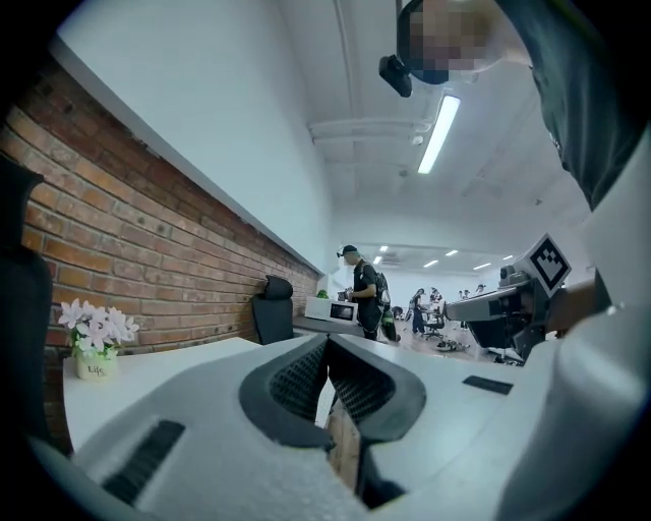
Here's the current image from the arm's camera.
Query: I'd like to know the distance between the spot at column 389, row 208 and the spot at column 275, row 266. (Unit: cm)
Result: 267.6 cm.
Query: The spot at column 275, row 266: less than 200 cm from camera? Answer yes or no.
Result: Yes.
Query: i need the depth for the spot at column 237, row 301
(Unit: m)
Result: 0.869 m.
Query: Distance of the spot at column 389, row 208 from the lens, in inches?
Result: 116.9 in.
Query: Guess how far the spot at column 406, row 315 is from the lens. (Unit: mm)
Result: 4685 mm.
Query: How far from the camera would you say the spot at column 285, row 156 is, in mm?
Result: 1048 mm.
